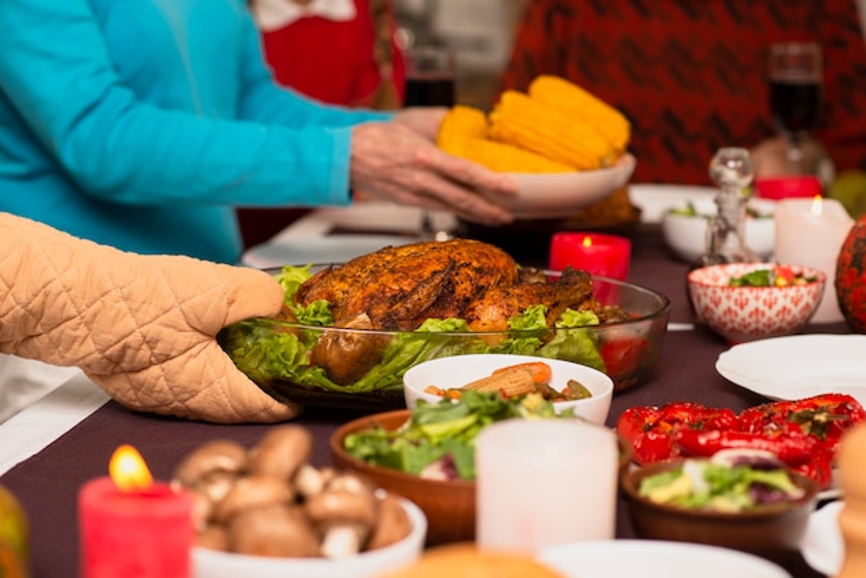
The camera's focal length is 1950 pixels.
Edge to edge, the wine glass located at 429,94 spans 0.2 ft.
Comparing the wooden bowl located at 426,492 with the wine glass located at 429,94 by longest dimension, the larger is the wine glass.
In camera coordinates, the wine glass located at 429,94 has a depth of 8.0 ft.
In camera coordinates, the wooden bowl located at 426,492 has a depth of 3.8 ft.
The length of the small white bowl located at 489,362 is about 0.5 ft.
